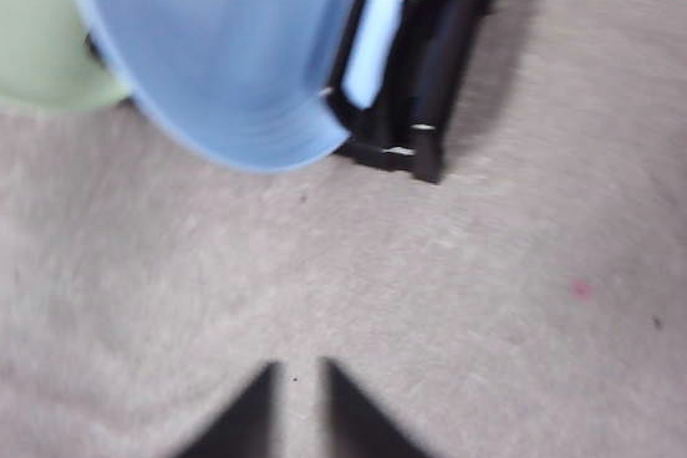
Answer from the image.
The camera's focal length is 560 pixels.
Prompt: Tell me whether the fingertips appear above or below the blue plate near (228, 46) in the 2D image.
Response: The fingertips appear below the blue plate near (228, 46) in the 2D image.

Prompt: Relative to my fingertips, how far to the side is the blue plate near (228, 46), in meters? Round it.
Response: I'd say 0.04 m left.

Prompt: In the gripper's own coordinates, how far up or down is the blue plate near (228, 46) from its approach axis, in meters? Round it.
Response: Move the gripper 0.06 m up.

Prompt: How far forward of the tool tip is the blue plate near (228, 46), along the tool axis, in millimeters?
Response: Something like 191 mm.

